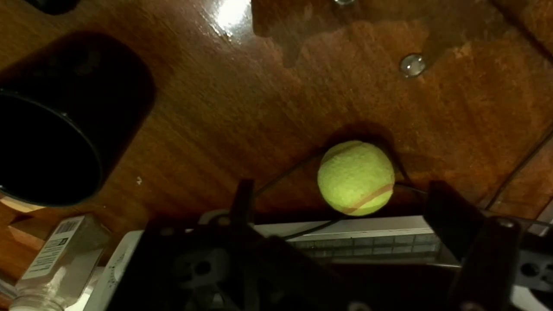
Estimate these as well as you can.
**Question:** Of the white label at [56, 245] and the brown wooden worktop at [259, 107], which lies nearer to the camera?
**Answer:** the brown wooden worktop

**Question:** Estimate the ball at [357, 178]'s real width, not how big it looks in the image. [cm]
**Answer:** 6.2cm

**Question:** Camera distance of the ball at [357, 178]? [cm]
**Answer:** 24.5cm

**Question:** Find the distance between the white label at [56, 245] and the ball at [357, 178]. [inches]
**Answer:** 11.7in

